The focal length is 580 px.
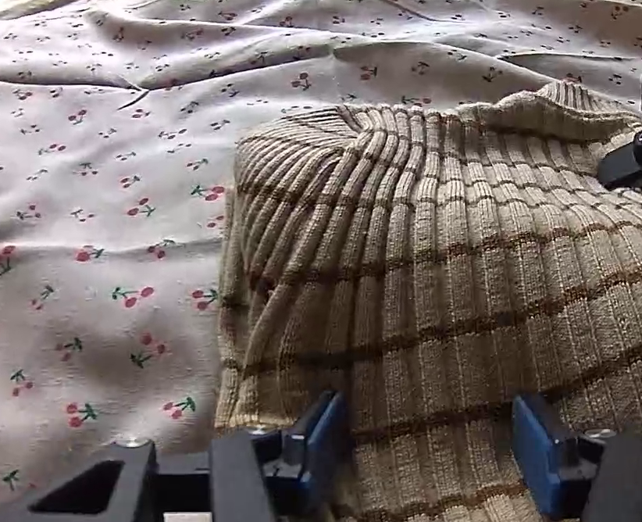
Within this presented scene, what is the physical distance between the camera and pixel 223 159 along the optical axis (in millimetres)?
303

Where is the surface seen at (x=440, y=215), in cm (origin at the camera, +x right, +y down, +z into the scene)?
(3.9, -1.5, 18.7)

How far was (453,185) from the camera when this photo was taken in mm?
204

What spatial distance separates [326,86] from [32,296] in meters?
0.221

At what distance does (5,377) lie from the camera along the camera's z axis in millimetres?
205

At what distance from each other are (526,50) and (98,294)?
0.352 m

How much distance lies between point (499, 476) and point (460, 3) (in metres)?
0.487

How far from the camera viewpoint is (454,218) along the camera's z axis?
18.2 cm

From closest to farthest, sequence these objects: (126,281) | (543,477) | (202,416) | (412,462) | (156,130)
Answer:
1. (543,477)
2. (412,462)
3. (202,416)
4. (126,281)
5. (156,130)

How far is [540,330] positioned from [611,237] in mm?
42

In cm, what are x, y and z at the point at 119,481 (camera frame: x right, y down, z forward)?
(-3.3, 3.4, 8.4)

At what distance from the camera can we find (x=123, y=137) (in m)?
0.343

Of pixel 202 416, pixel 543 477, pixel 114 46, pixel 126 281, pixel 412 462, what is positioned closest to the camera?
pixel 543 477

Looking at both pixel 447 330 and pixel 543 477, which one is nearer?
pixel 543 477

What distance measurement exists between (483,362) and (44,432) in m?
0.151

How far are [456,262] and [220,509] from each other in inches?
4.41

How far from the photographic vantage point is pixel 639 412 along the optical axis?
126 millimetres

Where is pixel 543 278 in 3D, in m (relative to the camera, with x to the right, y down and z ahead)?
(0.064, 0.005, 0.158)

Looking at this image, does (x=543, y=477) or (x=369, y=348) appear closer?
(x=543, y=477)

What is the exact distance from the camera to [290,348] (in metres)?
0.157

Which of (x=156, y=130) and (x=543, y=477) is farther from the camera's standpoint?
(x=156, y=130)

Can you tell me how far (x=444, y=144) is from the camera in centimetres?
24.9

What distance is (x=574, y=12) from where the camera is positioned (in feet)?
1.533
